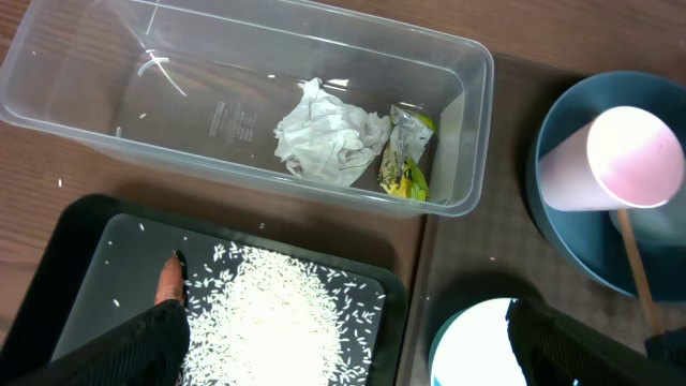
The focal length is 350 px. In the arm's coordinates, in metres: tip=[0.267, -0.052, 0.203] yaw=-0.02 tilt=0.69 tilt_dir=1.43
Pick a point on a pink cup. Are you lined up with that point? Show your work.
Pink cup: at (613, 169)
Spot straight below the gripper: (318, 287)
Error right in the image ~ 0.218 m
Error up in the image ~ 0.090 m
Image right, in the arm's axes = (cos(yaw), sin(yaw)) = (cos(-0.02), sin(-0.02)) = (1.000, -0.020)
Image up, in the arm's axes = (-sin(yaw), cos(yaw)) = (0.020, 1.000)
Move = error right * image right + error up * image up = 0.218 * (1.000, -0.020) + 0.090 * (0.020, 1.000) = (0.220, 0.086) m
Target = tip + move = (0.267, -0.052) + (0.220, 0.086) = (0.487, 0.034) m
Length of the move = sqrt(0.220**2 + 0.086**2) = 0.236 m
Lined up (within 0.02 m)? 0.236 >= 0.02, so no
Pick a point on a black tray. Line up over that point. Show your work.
Black tray: at (99, 216)
Spot straight below the gripper: (318, 287)
Error right in the image ~ -0.184 m
Error up in the image ~ 0.055 m
Image right, in the arm's axes = (cos(yaw), sin(yaw)) = (cos(-0.02), sin(-0.02)) = (1.000, -0.020)
Image up, in the arm's axes = (-sin(yaw), cos(yaw)) = (0.020, 1.000)
Move = error right * image right + error up * image up = -0.184 * (1.000, -0.020) + 0.055 * (0.020, 1.000) = (-0.183, 0.059) m
Target = tip + move = (0.267, -0.052) + (-0.183, 0.059) = (0.084, 0.007) m
Length of the move = sqrt((-0.183)**2 + 0.059**2) = 0.192 m
Lined up before the move (within 0.02 m)? 0.192 >= 0.02, so no
